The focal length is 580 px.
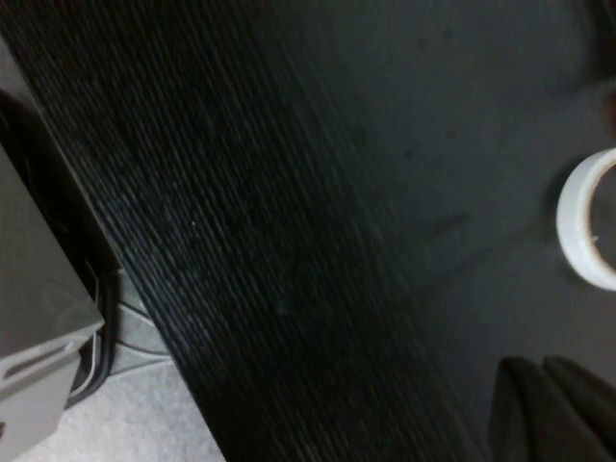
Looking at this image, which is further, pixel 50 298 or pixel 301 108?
pixel 50 298

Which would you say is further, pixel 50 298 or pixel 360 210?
pixel 50 298

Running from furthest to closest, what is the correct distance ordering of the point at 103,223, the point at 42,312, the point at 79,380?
the point at 79,380 → the point at 42,312 → the point at 103,223

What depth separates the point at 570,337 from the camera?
0.39 m

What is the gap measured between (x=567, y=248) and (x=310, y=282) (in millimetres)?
172

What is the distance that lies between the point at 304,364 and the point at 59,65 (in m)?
0.20

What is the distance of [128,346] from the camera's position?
3.388 feet

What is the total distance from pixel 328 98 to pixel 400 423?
0.654 feet

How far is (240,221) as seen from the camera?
1.061 feet

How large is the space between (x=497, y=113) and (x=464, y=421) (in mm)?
194

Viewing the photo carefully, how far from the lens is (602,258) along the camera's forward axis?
1.224 feet

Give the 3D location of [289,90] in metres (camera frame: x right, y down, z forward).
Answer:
(-0.010, -0.086, 0.329)

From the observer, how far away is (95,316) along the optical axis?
0.92 m

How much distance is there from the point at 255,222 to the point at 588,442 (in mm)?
254

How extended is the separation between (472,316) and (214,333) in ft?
0.53

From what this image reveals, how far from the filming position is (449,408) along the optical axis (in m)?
0.36

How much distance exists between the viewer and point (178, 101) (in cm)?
31.1

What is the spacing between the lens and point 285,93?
328 mm

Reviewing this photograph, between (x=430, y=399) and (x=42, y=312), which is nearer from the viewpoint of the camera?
(x=430, y=399)

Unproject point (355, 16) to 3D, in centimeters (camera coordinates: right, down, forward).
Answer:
(2.8, -13.1, 33.9)

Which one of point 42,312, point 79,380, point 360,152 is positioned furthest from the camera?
point 79,380

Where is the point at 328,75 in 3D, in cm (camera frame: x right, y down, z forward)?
(1.3, -9.7, 33.6)

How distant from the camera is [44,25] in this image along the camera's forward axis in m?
0.29
